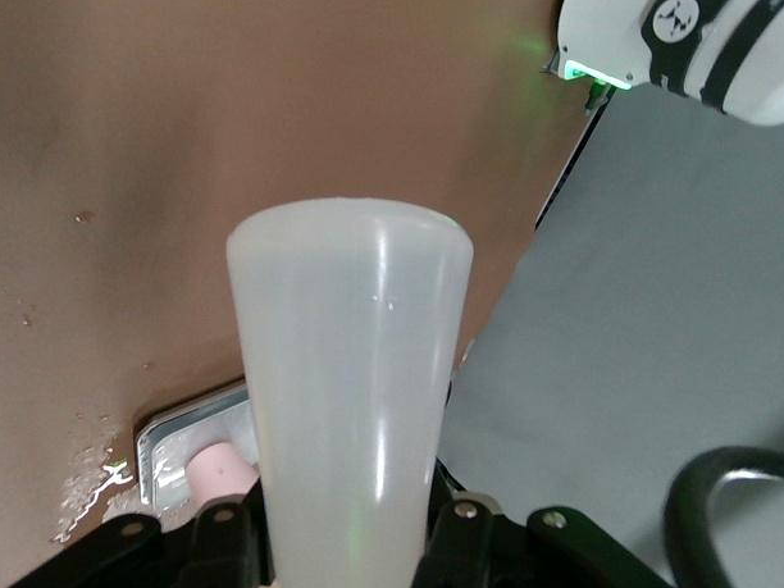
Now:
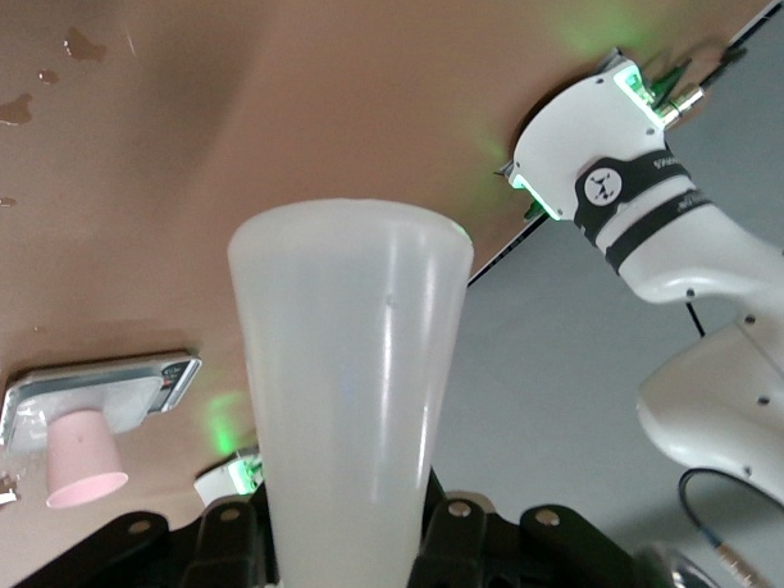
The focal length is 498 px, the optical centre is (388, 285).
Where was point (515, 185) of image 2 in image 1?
[567, 75]
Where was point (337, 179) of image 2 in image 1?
[391, 115]
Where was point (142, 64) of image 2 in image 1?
[176, 13]
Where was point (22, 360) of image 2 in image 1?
[141, 406]
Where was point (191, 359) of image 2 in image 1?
hidden
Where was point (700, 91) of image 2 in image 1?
out of view
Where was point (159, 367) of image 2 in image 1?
hidden
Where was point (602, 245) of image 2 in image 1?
[693, 89]
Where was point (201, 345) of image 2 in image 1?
hidden
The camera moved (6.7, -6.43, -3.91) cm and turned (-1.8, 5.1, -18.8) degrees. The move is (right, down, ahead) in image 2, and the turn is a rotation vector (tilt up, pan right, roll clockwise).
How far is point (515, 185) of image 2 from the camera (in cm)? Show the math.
Same point in image 1: (567, 75)
Lens distortion: small
Corrected for the turn = (567, 75) rotated by (1.8, -5.1, 18.8) degrees = (579, 125)
Parallax in x = 579 - 515 = 64 px
Pixels from centre = 579 - 388 = 191 px
Depth = (focal length * move right - pixels from centre * move ahead) / parallax = (498 * 6.7 - 191 * (-3.91)) / 64 = (3336.6 - (-746.81)) / 64 = 4083.41 / 64 = 63.8 cm
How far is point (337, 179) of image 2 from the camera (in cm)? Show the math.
Same point in image 1: (391, 115)
Lens distortion: small
Corrected for the turn = (391, 115) rotated by (1.8, -5.1, 18.8) degrees = (405, 101)
Parallax in y = 101 - 179 = -78 px
Pixels from centre = 101 - 285 = -184 px
Depth = (focal length * move down - pixels from centre * move ahead) / parallax = (498 * (-6.43) - (-184) * (-3.91)) / (-78) = (-3202.14 - 719.44) / (-78) = -3921.58 / (-78) = 50.3 cm
